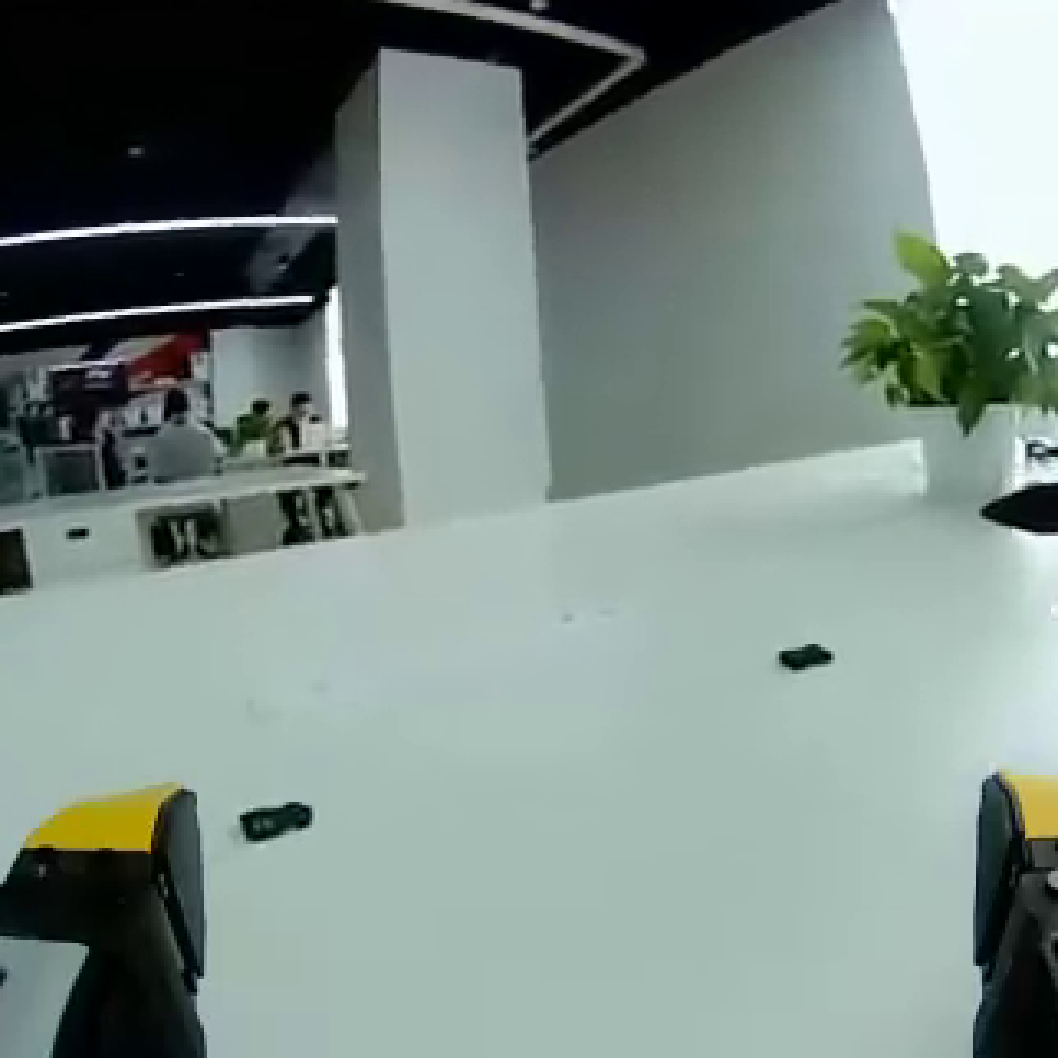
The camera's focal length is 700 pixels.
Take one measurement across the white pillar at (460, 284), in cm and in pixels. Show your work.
True size ≈ 86.8 cm
Endpoints: (343, 293), (533, 279)
Size in the image = √((533 − 343)² + (293 − 279)²) = 191 px
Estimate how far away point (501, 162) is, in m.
2.993
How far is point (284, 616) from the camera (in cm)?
58.6
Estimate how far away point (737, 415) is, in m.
2.981
